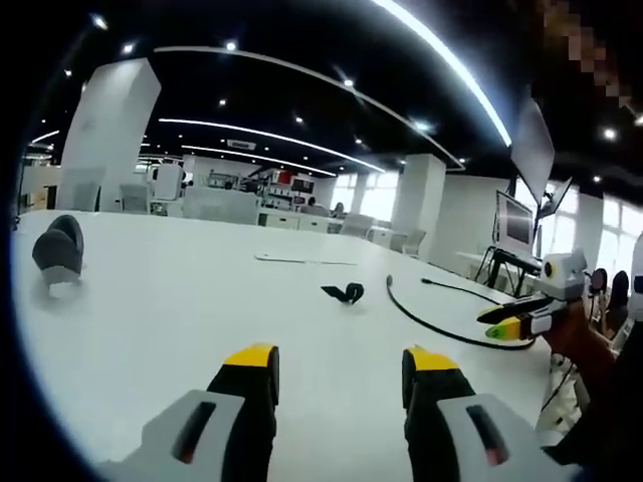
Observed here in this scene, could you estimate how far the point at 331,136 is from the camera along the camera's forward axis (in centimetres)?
453.8

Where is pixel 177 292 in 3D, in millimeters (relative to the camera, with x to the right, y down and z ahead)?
(-234, 68, 244)

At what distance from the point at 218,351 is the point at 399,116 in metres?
3.69

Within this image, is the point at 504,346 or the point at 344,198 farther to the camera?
the point at 344,198

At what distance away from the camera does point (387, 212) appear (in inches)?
226.75

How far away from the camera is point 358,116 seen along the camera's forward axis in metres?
3.47

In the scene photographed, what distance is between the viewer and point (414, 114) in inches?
112.56

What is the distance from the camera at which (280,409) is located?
0.407 ft

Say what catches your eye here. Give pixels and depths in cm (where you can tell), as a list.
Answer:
- black charging cable (427,324)
- wide white desk (151,301)
- small black Velcro strap (345,295): 36.7 cm

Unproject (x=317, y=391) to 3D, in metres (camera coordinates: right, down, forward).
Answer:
(-0.015, 0.125, 0.153)

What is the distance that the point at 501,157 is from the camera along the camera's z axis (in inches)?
117.06

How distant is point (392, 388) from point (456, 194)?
18.778 feet

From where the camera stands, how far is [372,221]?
9.712 feet

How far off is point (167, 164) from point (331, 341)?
2.52 m

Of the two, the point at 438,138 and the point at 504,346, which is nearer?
the point at 504,346

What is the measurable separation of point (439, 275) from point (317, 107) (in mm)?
3829

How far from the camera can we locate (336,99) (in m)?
3.00
